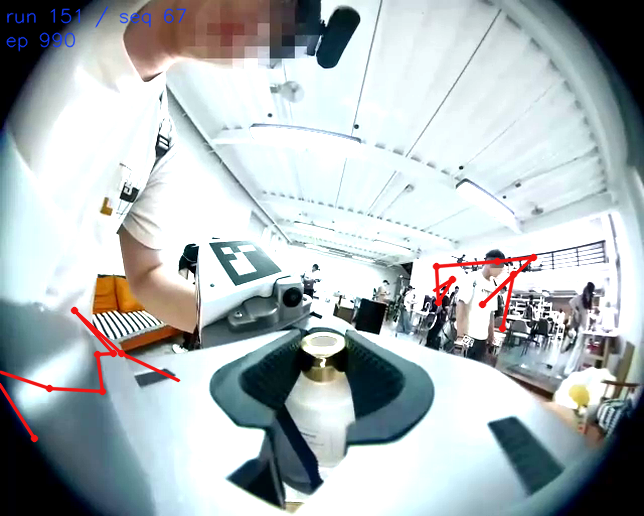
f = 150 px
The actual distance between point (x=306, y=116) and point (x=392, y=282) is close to 4.81 m.
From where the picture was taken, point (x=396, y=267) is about 4.78 m away.
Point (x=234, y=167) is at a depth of 2.38 m.
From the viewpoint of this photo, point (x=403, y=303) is 4.21 m away.
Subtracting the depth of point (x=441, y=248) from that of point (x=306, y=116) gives -2.63 m.
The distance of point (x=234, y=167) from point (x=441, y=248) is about 5.70 m.
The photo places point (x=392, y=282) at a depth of 4.71 m.
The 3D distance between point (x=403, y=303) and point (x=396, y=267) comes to 1.21 m.
